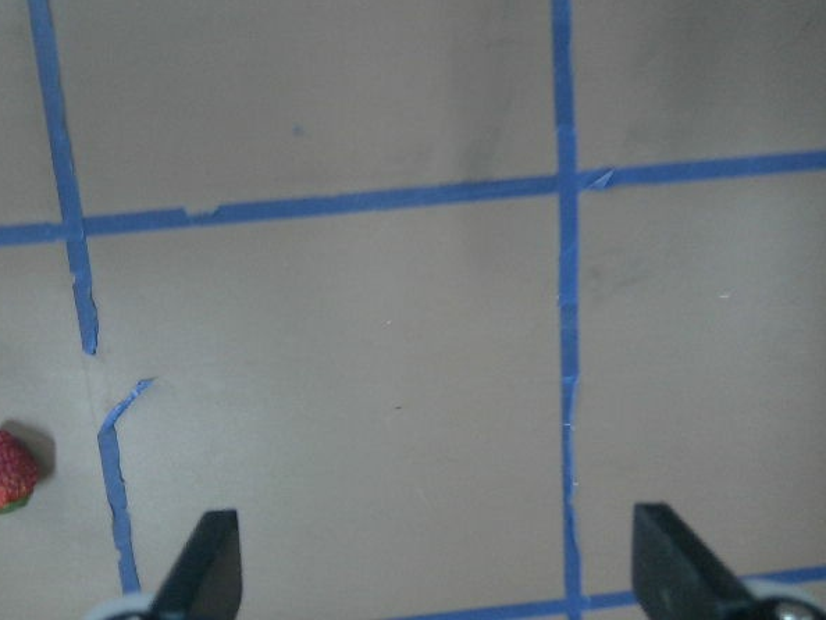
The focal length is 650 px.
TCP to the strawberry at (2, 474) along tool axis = 14.0 cm
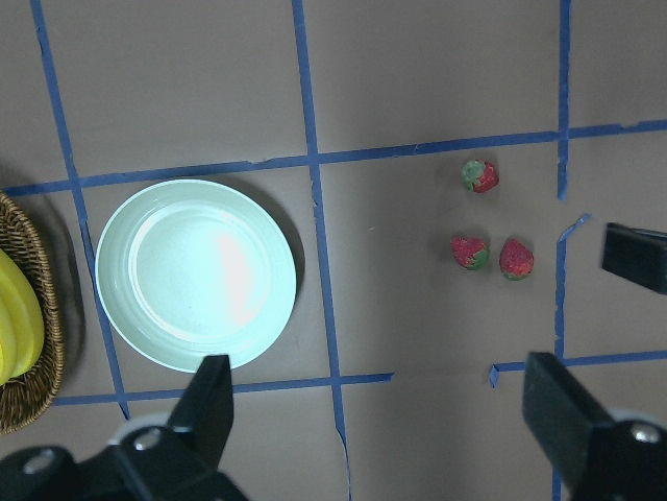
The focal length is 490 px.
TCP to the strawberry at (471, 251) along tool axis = 30.7 cm
